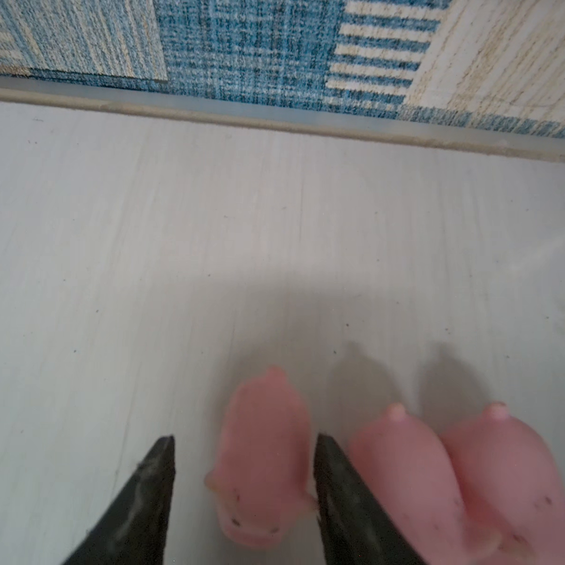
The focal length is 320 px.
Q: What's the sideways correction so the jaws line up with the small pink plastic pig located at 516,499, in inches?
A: Right 3.3 inches
